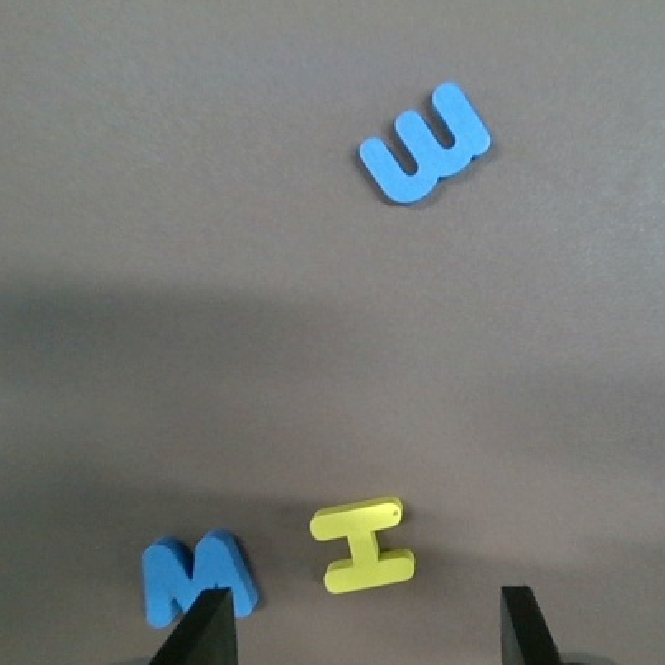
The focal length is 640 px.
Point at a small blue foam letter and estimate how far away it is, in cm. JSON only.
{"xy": [177, 573], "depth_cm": 22.0}
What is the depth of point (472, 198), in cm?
20.6
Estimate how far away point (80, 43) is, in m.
0.200
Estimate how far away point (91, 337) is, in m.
0.216
